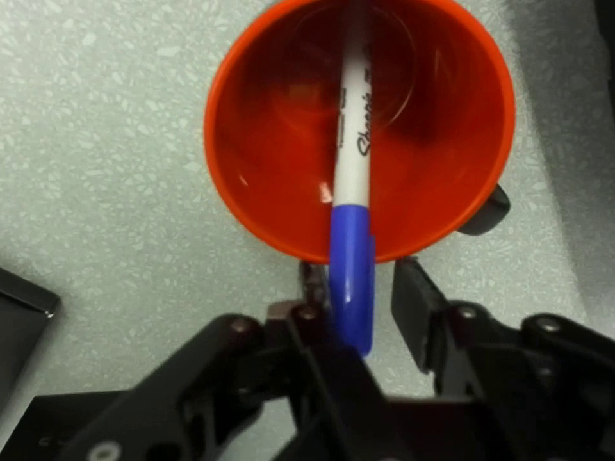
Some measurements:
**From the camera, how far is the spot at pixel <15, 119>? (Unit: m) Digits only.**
0.227

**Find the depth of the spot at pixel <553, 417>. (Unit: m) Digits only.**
0.084

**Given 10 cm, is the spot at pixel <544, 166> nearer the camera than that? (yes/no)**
no

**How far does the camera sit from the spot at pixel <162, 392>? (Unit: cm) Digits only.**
9.3

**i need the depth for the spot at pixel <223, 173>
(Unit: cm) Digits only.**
15.0

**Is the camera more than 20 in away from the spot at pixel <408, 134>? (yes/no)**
no

